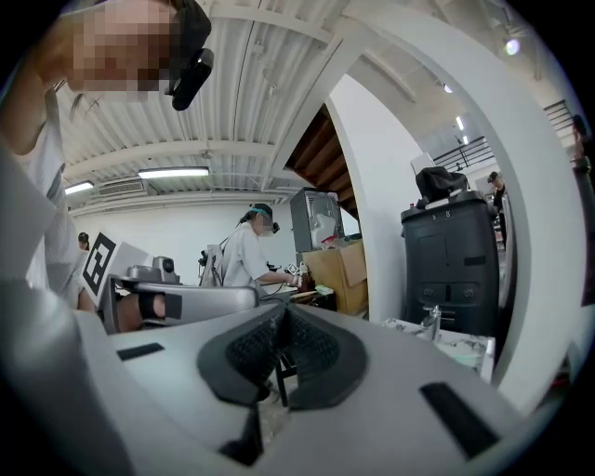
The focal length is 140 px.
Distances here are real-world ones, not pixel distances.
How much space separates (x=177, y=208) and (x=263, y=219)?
9.981ft

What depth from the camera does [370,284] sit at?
2.871 feet

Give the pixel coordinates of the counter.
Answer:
[456,350]

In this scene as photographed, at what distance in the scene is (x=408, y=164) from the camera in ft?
4.767

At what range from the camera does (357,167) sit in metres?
0.911

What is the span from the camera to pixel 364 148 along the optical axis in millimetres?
1005

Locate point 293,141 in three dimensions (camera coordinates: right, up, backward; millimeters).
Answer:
(26, 1303, -1693)

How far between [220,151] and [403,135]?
3.052 meters

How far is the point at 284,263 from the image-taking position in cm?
337.3

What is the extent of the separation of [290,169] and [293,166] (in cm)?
7.3

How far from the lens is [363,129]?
3.585 ft

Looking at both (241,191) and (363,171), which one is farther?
(241,191)

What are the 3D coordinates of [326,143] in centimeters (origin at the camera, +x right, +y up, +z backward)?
(51.7, 137.2, -179.6)

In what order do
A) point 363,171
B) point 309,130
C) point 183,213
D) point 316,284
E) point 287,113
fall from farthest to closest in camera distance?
point 183,213
point 309,130
point 287,113
point 316,284
point 363,171

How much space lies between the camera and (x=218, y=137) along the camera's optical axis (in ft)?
5.269

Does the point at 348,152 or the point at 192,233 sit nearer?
the point at 348,152

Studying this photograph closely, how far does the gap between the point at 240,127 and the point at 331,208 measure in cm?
169.8

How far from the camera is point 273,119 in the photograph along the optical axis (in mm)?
1505
